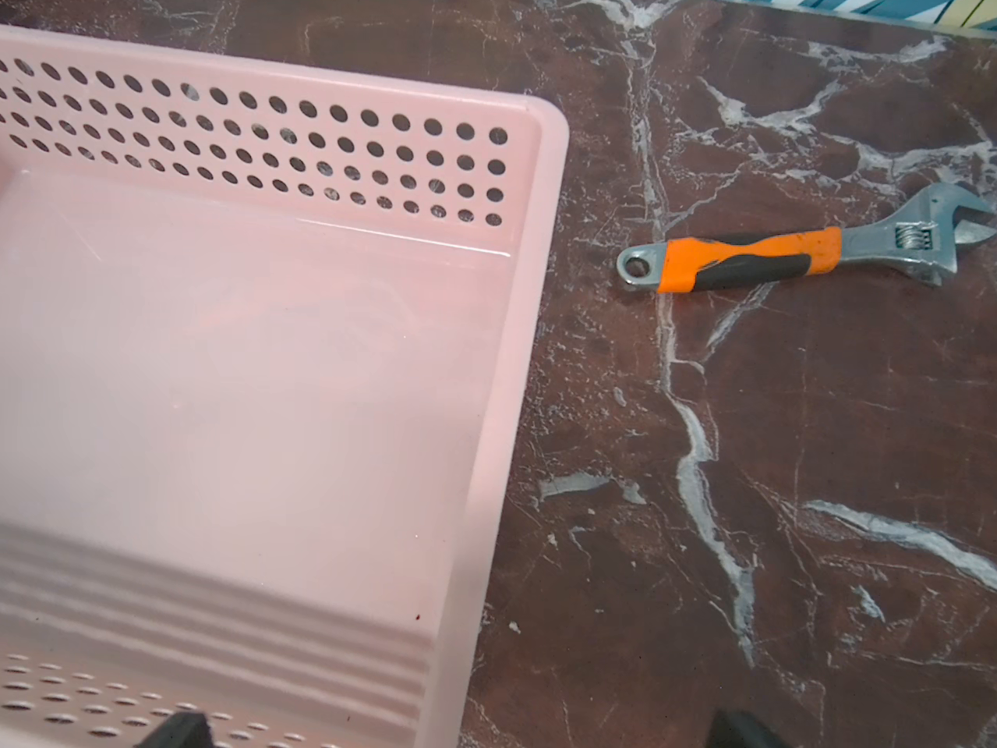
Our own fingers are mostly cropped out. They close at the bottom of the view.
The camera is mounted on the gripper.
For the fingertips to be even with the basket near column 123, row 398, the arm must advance 0.186 metres.
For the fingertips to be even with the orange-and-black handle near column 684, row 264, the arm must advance 0.219 metres.
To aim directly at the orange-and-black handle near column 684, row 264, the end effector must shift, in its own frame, up.
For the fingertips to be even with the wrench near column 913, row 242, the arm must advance 0.231 metres.
